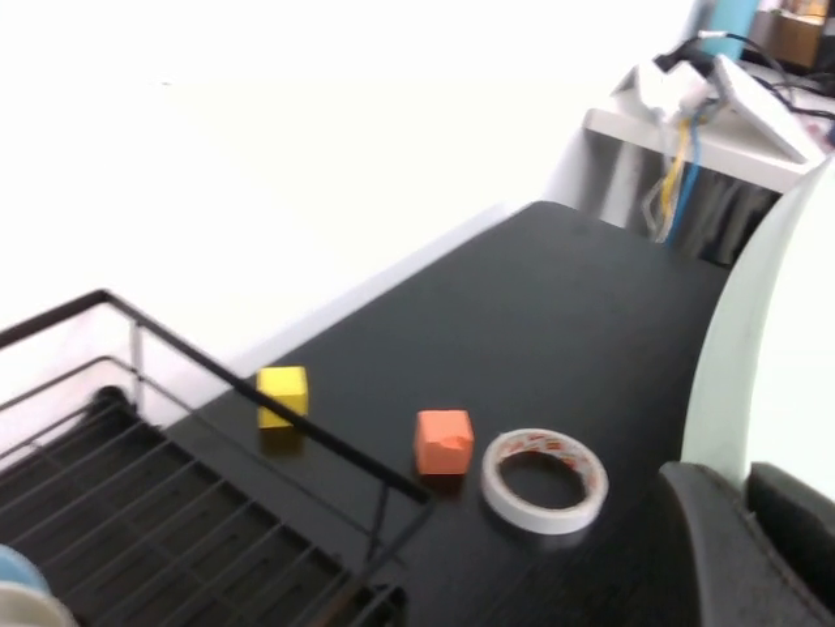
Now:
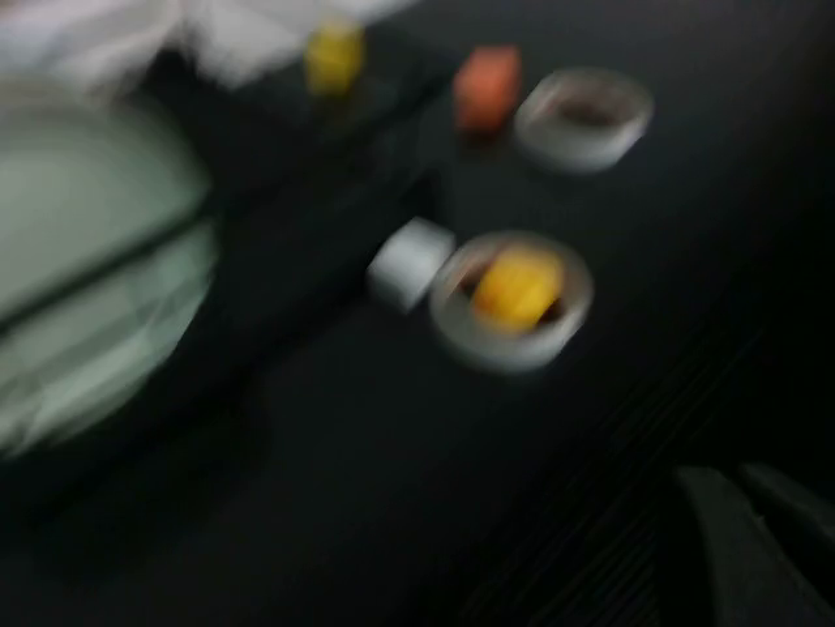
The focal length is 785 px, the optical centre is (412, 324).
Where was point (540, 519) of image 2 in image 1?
out of view
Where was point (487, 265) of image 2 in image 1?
out of view
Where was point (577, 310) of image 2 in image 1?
out of view
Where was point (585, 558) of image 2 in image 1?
out of view
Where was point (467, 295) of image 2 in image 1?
out of view
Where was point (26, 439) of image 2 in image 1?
out of view
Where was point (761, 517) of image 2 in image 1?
on the gripper
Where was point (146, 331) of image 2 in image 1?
out of view
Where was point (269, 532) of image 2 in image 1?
out of view
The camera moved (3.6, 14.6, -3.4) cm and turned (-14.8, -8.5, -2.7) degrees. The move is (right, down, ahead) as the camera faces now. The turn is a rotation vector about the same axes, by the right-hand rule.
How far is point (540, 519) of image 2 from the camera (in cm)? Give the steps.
In image 1: out of view, so can't triangulate
Estimated depth ~ 43.8 cm
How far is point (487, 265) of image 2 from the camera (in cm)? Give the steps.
In image 1: out of view, so can't triangulate
Estimated depth ~ 55.5 cm
